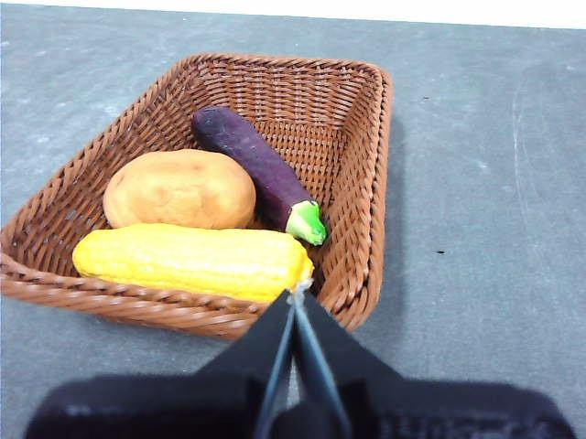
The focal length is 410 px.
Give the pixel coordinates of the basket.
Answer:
(352,165)

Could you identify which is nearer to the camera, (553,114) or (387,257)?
(387,257)

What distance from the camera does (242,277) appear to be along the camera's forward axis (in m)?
0.208

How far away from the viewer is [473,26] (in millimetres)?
647

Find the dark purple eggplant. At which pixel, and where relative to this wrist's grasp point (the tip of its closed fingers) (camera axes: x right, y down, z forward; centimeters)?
(257, 169), offset (-2.9, -5.9, 14.8)

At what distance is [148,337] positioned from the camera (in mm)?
238

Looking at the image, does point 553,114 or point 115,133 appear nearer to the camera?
point 115,133

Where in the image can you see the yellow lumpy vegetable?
(195, 260)

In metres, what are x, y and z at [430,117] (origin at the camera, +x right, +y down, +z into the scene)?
(0.135, -0.105, 0.430)

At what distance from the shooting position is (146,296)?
0.606 ft

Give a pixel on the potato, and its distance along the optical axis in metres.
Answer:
(179, 187), 0.234 metres

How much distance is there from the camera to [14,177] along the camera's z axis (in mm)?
352

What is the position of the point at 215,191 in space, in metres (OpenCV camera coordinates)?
(-0.048, -0.015, 0.236)

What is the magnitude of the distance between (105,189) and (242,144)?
9.6cm

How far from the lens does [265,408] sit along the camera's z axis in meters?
0.078

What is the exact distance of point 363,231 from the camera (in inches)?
8.22

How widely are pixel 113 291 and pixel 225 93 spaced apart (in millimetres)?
260

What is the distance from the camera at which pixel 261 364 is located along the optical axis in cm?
8.3

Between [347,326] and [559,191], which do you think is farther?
[559,191]

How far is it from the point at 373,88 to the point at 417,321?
196 mm

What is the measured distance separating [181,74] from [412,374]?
0.305 m
